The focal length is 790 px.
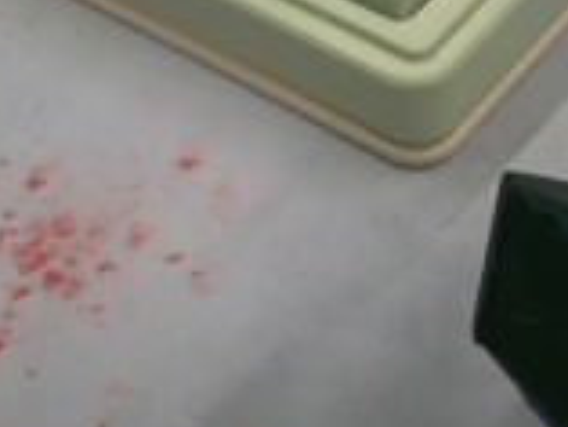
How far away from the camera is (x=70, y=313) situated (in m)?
0.137

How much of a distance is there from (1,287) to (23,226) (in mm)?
14

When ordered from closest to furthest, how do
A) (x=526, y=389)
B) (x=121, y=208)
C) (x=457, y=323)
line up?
1. (x=526, y=389)
2. (x=457, y=323)
3. (x=121, y=208)

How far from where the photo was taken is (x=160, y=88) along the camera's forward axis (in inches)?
6.38

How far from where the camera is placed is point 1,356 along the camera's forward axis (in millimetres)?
134

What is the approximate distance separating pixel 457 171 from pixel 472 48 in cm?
2.1

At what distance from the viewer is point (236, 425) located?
0.394ft

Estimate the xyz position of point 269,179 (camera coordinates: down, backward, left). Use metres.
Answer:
(-0.006, -0.145, 0.003)

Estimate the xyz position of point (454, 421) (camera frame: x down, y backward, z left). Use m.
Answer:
(0.030, -0.116, -0.024)

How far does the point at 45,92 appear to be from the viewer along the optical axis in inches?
6.64

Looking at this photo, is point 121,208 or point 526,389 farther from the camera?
point 121,208

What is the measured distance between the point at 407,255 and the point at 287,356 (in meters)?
0.025

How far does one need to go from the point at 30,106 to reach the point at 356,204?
7.6cm

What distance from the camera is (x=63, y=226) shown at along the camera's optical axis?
148mm

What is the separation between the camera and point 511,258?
9.9cm

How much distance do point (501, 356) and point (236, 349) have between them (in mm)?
42

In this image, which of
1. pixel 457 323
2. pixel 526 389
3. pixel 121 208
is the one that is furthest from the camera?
pixel 121 208

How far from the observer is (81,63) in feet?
0.562

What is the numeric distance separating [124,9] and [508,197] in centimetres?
10.4

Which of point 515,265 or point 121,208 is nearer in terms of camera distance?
point 515,265

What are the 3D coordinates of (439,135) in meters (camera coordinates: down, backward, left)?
(-0.012, -0.134, -0.024)

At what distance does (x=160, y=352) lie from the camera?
129 mm

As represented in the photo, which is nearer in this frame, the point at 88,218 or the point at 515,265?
the point at 515,265
